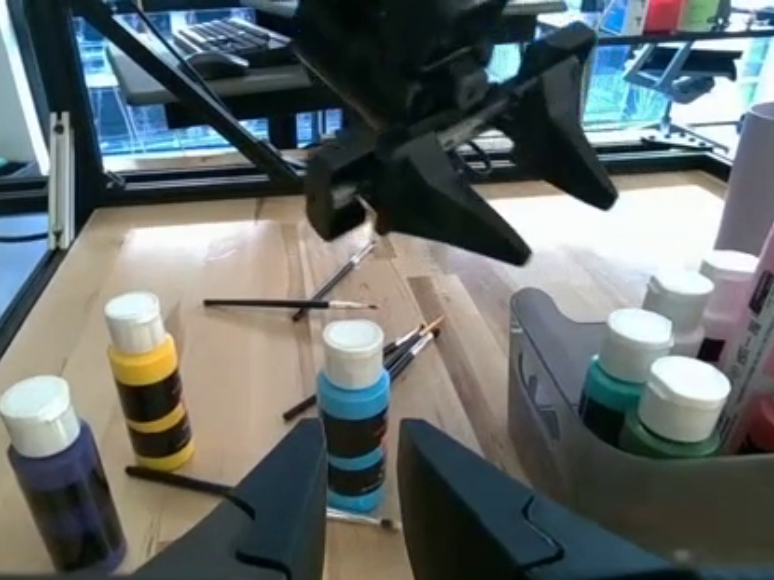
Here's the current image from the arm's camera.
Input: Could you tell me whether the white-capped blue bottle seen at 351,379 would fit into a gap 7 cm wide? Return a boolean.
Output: True
